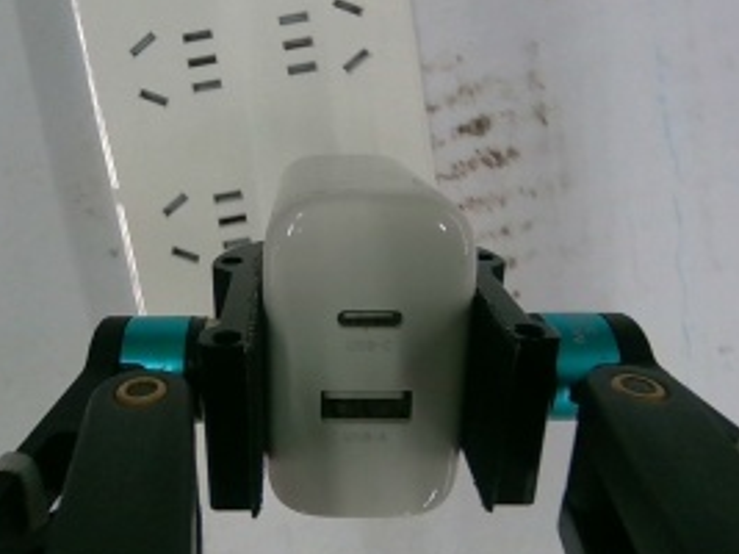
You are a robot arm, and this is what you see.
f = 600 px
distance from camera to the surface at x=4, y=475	6.1 centimeters
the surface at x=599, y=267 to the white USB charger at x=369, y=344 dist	13.8 centimeters
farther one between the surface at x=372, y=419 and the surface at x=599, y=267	the surface at x=599, y=267
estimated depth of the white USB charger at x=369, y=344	8.9 centimeters
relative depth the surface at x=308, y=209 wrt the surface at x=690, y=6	-11.2 centimeters
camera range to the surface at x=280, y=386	9.0 centimeters
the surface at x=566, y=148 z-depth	19.7 centimeters
